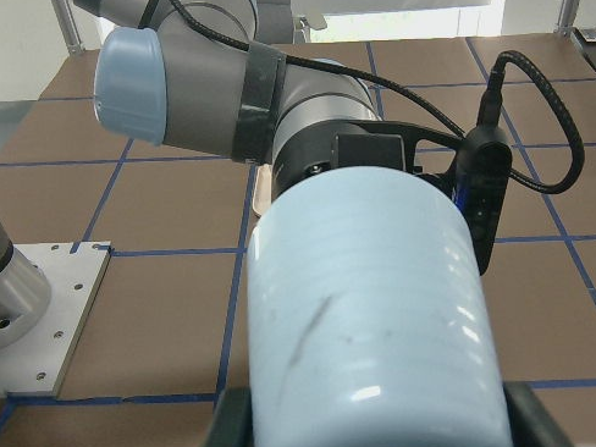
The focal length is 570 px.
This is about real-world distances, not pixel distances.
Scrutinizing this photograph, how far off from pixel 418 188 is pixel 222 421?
9.1 cm

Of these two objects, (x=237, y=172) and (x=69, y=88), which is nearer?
(x=237, y=172)

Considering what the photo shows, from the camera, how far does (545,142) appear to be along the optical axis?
3.251 feet

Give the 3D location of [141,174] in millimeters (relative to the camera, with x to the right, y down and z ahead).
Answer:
(-270, -86, 998)

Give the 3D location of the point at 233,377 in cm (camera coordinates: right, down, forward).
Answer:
(-7.5, 18.1, 67.7)

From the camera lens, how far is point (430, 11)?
238.4 cm

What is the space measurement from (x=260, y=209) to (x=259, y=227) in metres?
0.709

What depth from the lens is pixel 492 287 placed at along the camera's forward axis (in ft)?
2.460

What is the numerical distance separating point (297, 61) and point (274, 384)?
0.962 ft

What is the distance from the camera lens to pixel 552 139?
996 mm

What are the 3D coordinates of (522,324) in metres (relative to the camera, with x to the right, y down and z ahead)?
(0.281, 0.127, 0.702)

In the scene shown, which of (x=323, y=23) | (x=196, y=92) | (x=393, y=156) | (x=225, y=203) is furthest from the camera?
(x=323, y=23)

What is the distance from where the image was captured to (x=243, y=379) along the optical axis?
675 mm

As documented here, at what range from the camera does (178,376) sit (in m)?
0.683

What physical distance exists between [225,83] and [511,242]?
580 mm

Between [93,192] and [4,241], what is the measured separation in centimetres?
27.8

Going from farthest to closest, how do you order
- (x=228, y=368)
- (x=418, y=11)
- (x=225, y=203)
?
1. (x=418, y=11)
2. (x=225, y=203)
3. (x=228, y=368)

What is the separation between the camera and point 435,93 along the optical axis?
44.93 inches

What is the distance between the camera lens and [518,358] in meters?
0.664

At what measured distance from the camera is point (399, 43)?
1327 mm

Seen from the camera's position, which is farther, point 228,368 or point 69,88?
point 69,88

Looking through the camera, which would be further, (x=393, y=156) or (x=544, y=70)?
(x=544, y=70)

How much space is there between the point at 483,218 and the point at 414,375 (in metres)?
0.194
